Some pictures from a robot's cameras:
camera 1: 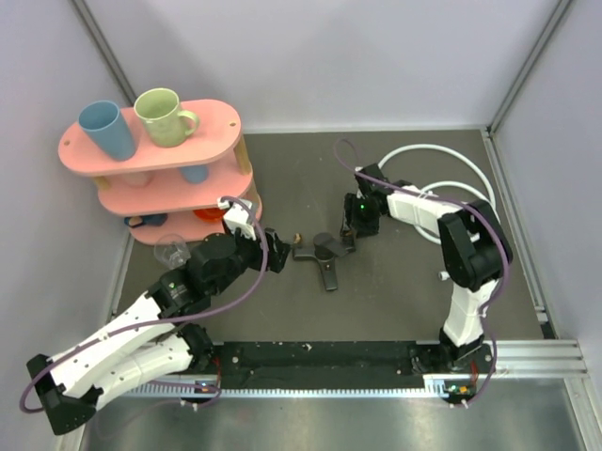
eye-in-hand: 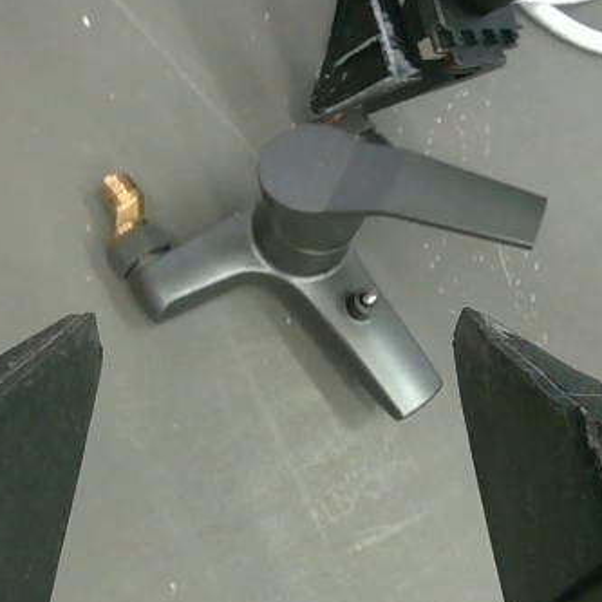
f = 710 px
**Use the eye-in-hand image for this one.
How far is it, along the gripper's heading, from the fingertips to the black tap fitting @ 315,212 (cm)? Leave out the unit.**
12.4

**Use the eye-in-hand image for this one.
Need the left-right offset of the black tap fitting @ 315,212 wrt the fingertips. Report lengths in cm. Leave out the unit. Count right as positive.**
+1.8

